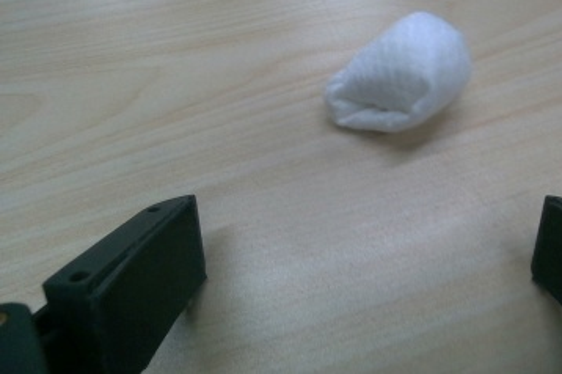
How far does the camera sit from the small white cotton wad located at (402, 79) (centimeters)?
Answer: 10 centimeters or so.
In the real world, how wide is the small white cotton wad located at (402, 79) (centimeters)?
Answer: The small white cotton wad located at (402, 79): about 3 centimeters.
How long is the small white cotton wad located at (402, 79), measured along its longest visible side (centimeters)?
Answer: I make the small white cotton wad located at (402, 79) about 5 centimeters.
